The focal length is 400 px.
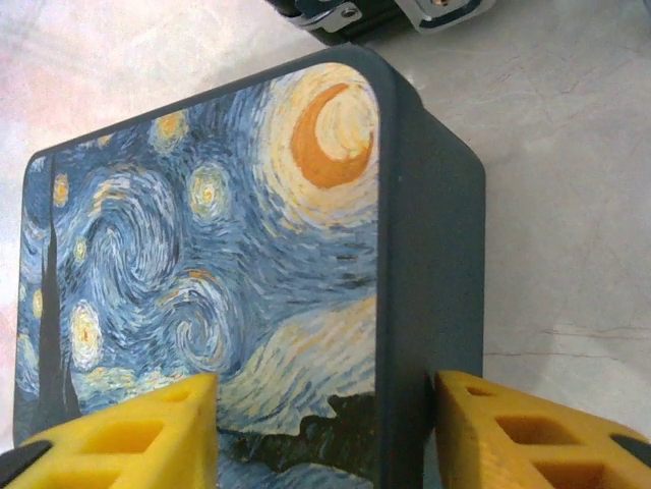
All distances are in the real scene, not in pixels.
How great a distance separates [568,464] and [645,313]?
70mm

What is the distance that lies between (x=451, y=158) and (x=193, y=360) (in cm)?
8.2

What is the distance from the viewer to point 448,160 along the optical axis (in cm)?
10.0

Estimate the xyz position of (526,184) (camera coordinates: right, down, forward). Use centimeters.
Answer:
(6.4, -1.9, 12.3)

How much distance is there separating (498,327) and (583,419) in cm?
5.9

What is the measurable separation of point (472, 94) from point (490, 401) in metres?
0.10

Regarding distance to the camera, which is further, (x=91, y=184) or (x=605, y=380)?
(x=91, y=184)

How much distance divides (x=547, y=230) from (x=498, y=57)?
5.9 cm

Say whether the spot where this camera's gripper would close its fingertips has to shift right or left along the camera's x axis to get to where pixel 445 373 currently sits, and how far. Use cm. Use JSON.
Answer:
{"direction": "right", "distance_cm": 2.6}

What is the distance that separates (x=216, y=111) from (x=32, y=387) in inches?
5.39

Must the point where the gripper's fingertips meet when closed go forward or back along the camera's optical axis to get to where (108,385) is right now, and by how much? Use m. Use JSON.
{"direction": "forward", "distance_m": 0.029}

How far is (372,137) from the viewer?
7.6 cm

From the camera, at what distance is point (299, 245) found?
83 millimetres

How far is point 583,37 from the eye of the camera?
4.56 inches

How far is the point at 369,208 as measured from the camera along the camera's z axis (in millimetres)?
75

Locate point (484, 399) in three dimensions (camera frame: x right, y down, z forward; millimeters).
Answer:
(31, 29, 75)

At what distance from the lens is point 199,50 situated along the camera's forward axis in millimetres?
223

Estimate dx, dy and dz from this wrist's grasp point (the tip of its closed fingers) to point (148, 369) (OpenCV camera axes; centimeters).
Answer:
(-4.9, -0.1, 1.7)

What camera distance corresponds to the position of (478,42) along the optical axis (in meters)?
0.13

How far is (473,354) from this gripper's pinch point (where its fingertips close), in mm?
48

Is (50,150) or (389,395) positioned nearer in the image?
(389,395)

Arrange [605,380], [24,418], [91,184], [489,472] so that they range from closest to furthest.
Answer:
[489,472] < [605,380] < [91,184] < [24,418]

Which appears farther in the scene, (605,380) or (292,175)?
(605,380)

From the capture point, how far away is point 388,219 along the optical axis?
0.241ft

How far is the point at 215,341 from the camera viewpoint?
9.4cm

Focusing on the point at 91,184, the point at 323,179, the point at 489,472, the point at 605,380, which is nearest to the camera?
the point at 489,472

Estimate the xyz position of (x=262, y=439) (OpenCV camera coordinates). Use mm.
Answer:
(-12, 41, 84)
